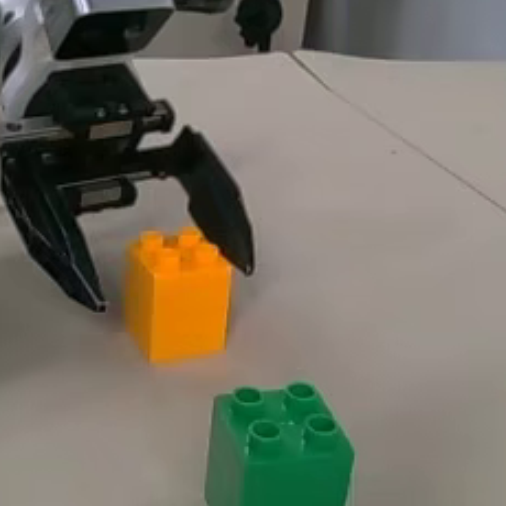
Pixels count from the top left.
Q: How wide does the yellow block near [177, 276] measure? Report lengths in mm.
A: That'd be about 39 millimeters.
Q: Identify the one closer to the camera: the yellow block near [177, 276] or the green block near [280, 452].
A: Closer: the green block
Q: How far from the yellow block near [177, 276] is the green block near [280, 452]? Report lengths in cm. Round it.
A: Around 10 centimeters, point to point.
